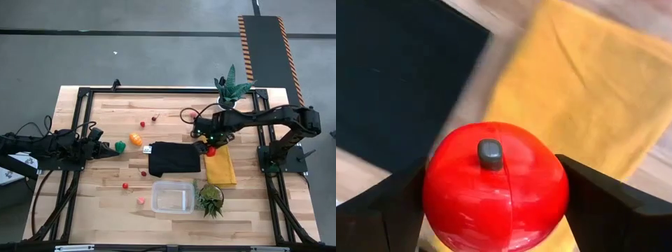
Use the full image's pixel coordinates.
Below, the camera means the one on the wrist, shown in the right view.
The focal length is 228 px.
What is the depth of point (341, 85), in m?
0.171
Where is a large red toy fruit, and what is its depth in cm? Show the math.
Position in the image: (495, 185)
Opposite edges: (423, 187), (568, 187)
Span in the image = 568 - 423 = 145 px
Real span ≈ 5.3 cm
Distance from the camera = focal length * real span / span in the image = 228 * 5.3 / 145 = 8.3 cm
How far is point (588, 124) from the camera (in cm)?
16.1
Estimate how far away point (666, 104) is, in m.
0.148
